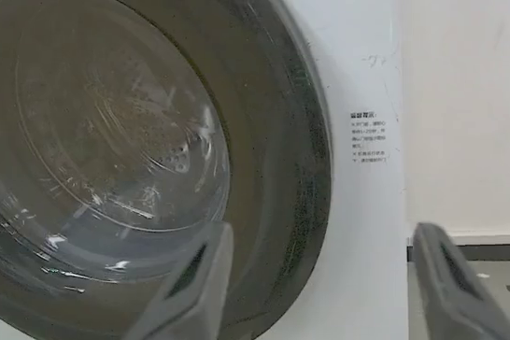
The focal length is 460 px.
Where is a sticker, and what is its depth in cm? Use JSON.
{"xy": [367, 127], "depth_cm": 39.1}
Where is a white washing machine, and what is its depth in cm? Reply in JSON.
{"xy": [102, 48], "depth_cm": 42.4}
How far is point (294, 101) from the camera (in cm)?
34.4
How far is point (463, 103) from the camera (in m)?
0.870
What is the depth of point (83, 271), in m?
0.520
